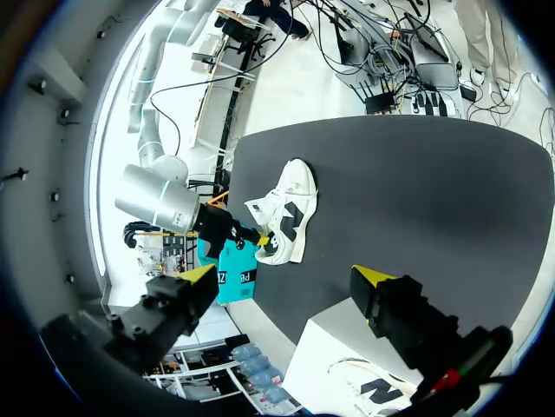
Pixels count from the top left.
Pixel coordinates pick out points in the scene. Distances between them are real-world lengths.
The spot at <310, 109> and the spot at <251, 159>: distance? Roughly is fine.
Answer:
Around 1.1m
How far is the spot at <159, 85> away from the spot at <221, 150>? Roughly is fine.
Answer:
Around 1.8m
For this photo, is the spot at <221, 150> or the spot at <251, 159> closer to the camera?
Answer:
The spot at <251, 159>
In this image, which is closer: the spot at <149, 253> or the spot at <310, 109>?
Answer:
The spot at <310, 109>
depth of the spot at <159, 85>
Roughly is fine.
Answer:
Around 2.2m
